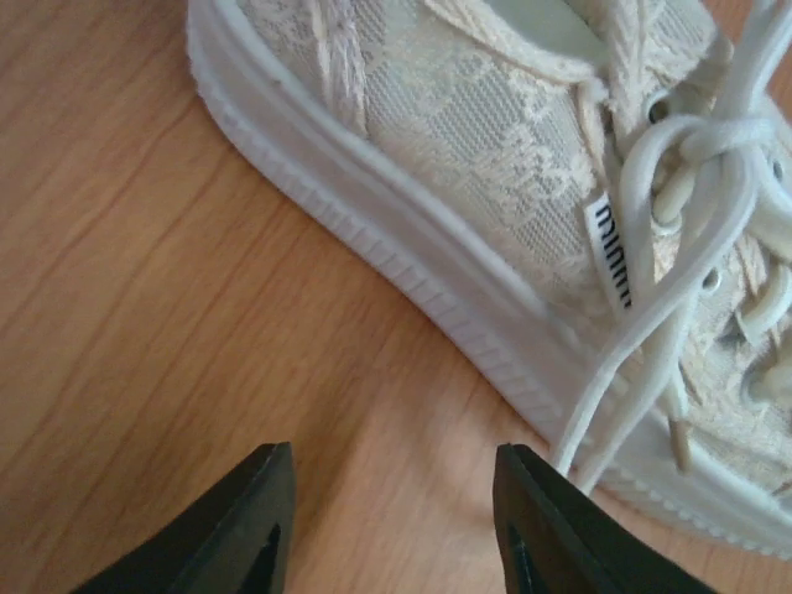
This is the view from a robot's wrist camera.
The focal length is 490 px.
If you average the pixel positions of the sole at pixel (328, 170) and the sneaker at pixel (559, 170), is the result to the left or right of the sole at pixel (328, 170)?
(1) right
(2) left
1
In a swap of the sole at pixel (328, 170) and the sneaker at pixel (559, 170), is the sneaker at pixel (559, 170)'s trip across the image toward the left or right?
(1) left
(2) right
1
